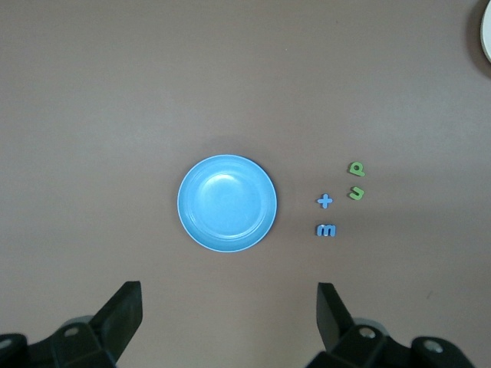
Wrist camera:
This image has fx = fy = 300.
<question>Let's figure out how wide the blue plate is.</question>
<answer>199 mm</answer>
<question>What's the depth of the blue plus in this frame?</question>
<answer>611 mm</answer>
<question>The blue plate — depth?</question>
<answer>613 mm</answer>
